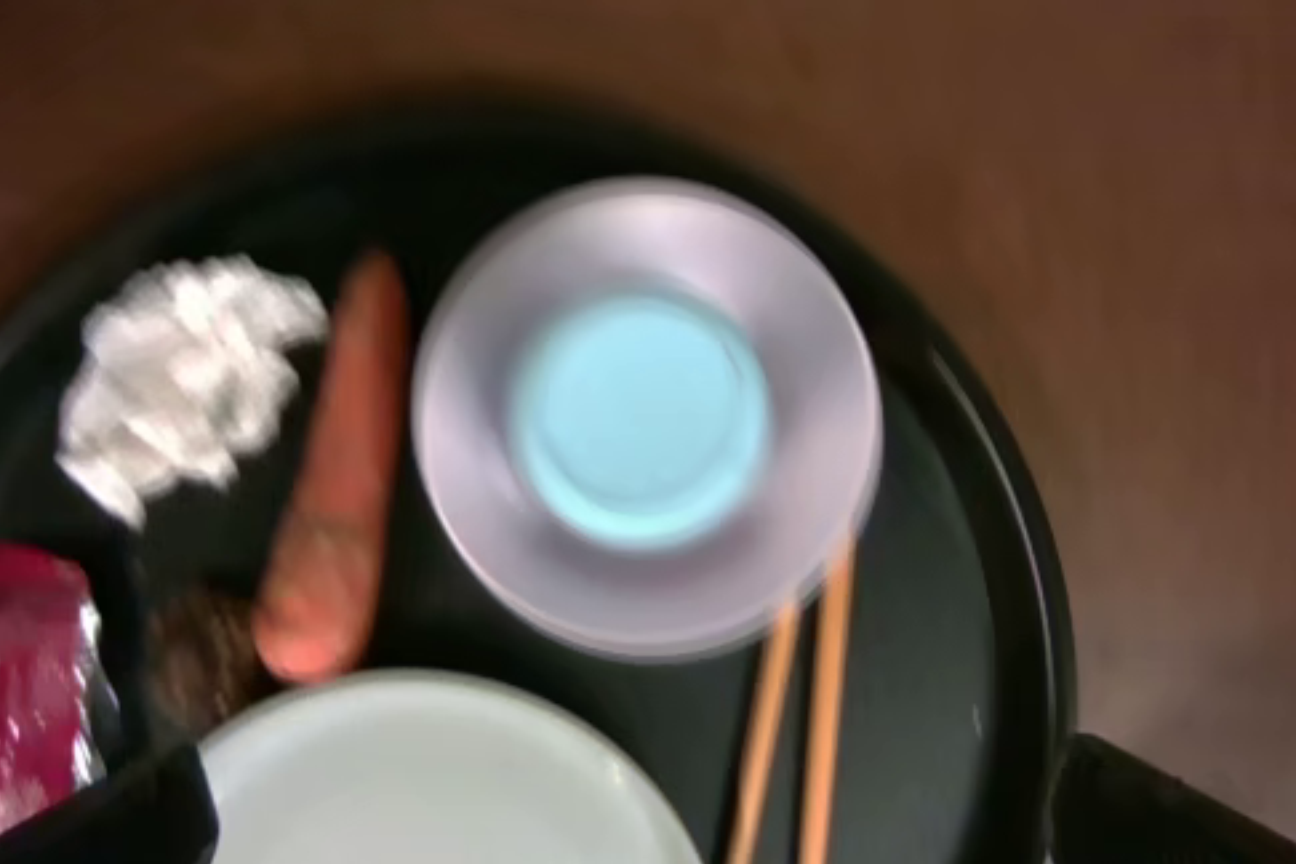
If the carrot gets towed away from the middle of the image, which side goes first, left or right?
left
To move the carrot farther from the frame's centre, would a left or right pan of the camera help?
right
